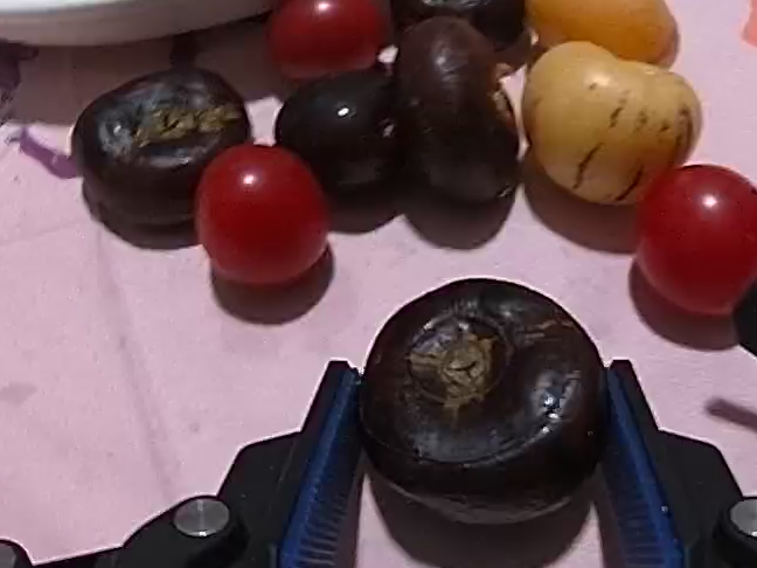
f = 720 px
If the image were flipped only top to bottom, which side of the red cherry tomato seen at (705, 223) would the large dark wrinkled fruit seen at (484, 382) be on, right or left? Left.
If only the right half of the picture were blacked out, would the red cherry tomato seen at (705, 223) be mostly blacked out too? Yes.
